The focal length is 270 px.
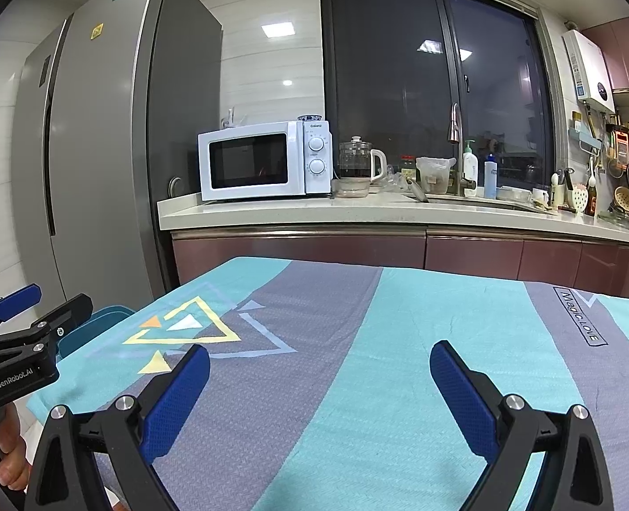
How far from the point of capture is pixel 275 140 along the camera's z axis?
32.43 inches

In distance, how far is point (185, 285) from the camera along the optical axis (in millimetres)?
429

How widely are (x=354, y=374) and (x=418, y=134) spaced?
133.5 centimetres

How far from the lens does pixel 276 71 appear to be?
1.058 meters

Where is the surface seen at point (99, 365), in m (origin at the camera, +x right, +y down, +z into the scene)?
(-0.246, 0.120, 0.218)

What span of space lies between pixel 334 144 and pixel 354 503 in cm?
129.9

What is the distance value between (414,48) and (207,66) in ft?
3.432

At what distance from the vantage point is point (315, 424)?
0.178m

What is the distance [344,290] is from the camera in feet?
1.310

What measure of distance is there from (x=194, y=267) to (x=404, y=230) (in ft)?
1.991

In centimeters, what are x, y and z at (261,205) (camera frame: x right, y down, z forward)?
(-15.5, -14.7, 77.8)

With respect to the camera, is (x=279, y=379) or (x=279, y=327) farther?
(x=279, y=327)

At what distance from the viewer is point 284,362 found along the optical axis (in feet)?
0.821

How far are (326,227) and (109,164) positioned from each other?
65.6cm

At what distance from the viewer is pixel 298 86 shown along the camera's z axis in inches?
42.60

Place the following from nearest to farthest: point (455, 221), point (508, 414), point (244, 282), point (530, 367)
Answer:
point (508, 414), point (530, 367), point (244, 282), point (455, 221)

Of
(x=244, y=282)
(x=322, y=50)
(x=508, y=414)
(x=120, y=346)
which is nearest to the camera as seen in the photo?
(x=508, y=414)

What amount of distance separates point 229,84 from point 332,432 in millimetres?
1388

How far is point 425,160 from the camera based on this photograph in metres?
1.072

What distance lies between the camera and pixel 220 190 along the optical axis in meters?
0.890

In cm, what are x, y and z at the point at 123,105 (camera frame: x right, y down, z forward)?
(-52.7, -42.3, 52.8)
